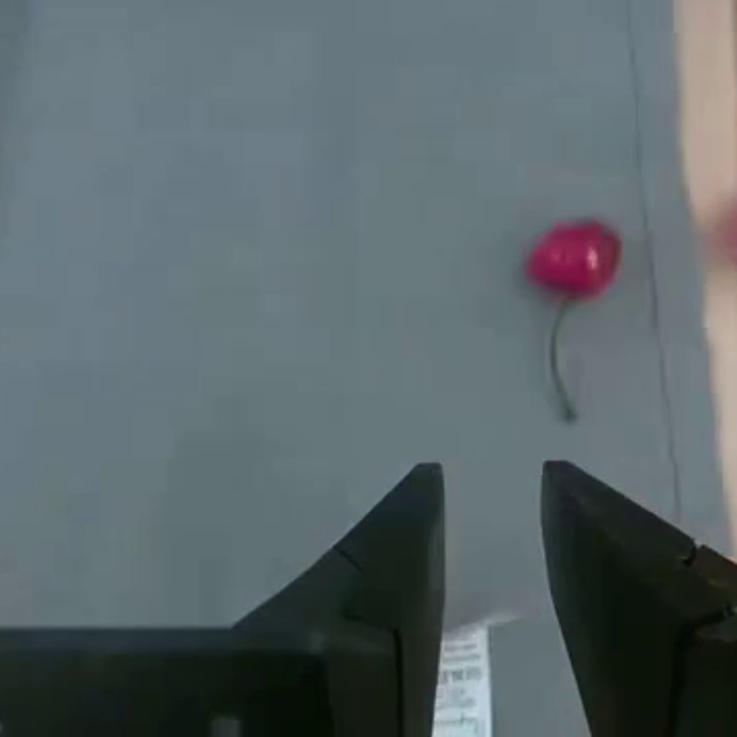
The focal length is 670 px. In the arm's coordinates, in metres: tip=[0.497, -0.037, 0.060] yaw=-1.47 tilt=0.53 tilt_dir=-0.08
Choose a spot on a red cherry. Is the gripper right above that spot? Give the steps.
Red cherry: at (570, 261)
Where the gripper would land: (442, 484)
Offset right in the image ≈ 0.032 m
Offset up in the image ≈ 0.058 m
Image right, in the arm's axes = (cos(yaw), sin(yaw)) = (cos(-1.47), sin(-1.47)) = (0.101, -0.995)
Image up, in the arm's axes = (-sin(yaw), cos(yaw)) = (0.995, 0.101)
Move = offset right · image right + offset up · image up = 0.032 · (0.101, -0.995) + 0.058 · (0.995, 0.101) = (0.061, -0.026) m
New position = tip + move = (0.497, -0.037) + (0.061, -0.026) = (0.558, -0.063) m
Length of the move = √(0.061² + (-0.026)²) = 0.066 m
Lined up (within 0.02 m)? 0.066 ≥ 0.02, so no
